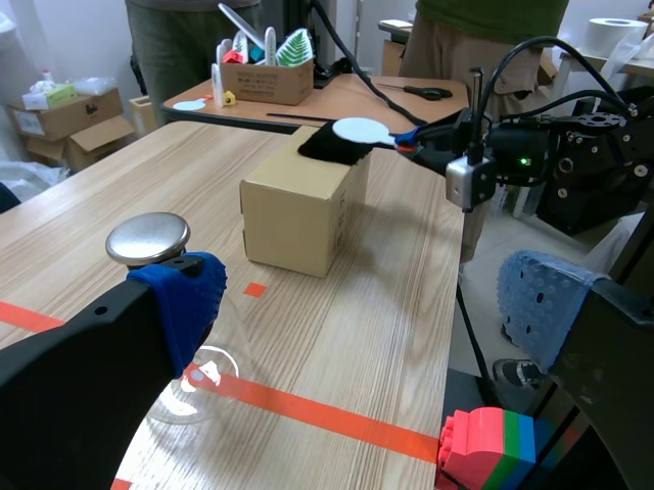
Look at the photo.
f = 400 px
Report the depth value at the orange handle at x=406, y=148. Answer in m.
The camera is 0.469 m from the orange handle at x=406, y=148.
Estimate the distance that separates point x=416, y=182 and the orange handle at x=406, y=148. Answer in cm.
Around 17.3 cm, point to point.
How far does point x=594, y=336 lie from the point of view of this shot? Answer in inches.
3.2 in from the camera.
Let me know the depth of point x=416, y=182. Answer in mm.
Its depth is about 635 mm.
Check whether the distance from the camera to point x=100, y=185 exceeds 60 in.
Nope.
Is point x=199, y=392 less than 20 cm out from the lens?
Nope.
